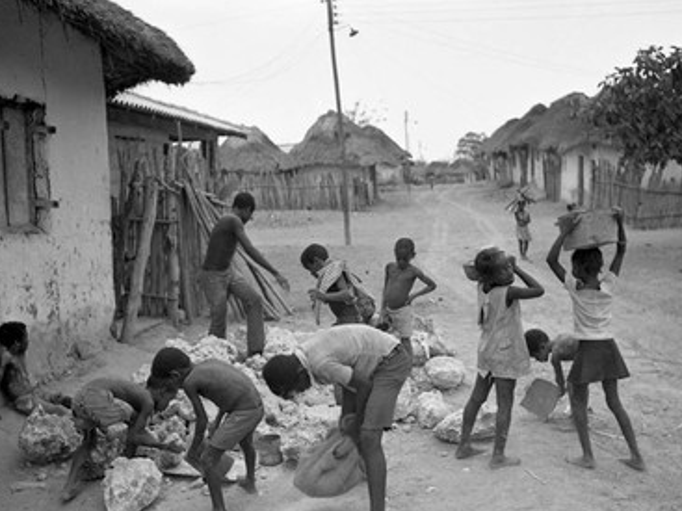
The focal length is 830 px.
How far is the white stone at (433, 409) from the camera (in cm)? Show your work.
Endpoints: (432, 389), (432, 428)
Physical span ~ 26.3 cm
Span in pixels = 428 - 389 = 39 px
Depth = focal length * physical span / span in pixels = 830 * 26.3 / 39 = 559.7 cm
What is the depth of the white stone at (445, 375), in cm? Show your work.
Endpoints: (423, 370), (466, 370)
Physical span ~ 34.5 cm
Span in pixels = 466 - 423 = 43 px
Depth = focal length * physical span / span in pixels = 830 * 34.5 / 43 = 665.9 cm
